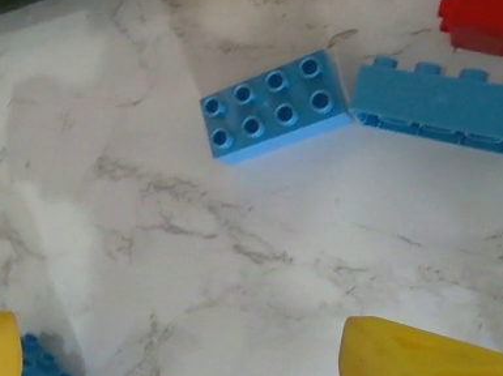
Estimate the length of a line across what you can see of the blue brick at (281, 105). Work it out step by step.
Physical size: about 6.4 cm
Endpoints: (206, 133), (340, 85)
Size in pixels = sqrt((340 - 206)^2 + (133 - 85)^2) = 142 px
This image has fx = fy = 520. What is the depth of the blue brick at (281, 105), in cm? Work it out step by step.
Distance = focal length * physical size / size in pixels = 520 * 6.4 / 142 = 23.4 cm
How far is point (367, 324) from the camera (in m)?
0.084
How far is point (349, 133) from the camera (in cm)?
23.1
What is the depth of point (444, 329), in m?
0.200
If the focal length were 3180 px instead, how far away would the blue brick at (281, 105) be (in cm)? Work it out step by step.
Distance = focal length * physical size / size in pixels = 3180 * 6.4 / 142 = 143.3 cm
